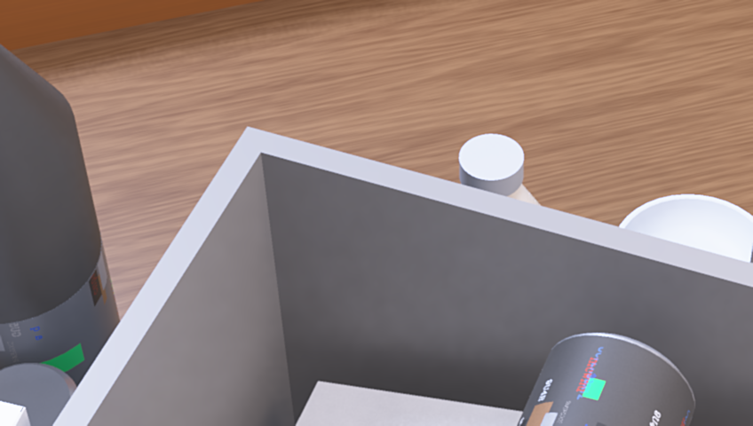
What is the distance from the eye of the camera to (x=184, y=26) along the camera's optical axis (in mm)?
1243

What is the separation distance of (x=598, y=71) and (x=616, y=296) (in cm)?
39.6

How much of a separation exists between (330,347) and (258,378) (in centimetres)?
3.9

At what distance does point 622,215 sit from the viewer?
1.11 m

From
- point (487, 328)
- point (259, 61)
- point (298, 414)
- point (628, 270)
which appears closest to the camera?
point (628, 270)

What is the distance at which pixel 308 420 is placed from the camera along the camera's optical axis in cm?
91.1

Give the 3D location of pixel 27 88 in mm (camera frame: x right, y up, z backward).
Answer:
(-151, 54, -823)

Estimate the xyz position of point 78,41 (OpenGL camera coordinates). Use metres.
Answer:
(-0.193, 0.112, -1.237)

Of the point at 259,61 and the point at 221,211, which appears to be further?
the point at 259,61

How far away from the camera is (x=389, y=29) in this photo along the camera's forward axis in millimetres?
1232

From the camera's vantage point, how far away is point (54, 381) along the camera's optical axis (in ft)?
2.87

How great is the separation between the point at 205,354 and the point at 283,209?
7.6 centimetres

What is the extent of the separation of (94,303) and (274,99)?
319 mm

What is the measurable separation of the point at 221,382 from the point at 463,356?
4.51 inches

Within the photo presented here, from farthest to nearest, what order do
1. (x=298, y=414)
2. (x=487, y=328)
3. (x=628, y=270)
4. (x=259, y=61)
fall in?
(x=259, y=61)
(x=298, y=414)
(x=487, y=328)
(x=628, y=270)

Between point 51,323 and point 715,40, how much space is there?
51.7cm

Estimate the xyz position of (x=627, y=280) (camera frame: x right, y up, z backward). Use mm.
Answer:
(107, -29, -812)

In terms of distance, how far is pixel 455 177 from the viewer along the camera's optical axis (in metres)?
1.14

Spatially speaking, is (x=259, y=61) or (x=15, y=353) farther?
(x=259, y=61)

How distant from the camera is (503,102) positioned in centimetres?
118.1

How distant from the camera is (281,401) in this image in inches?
38.13

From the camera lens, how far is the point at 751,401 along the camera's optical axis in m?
0.84

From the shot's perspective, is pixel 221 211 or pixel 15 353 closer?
pixel 221 211
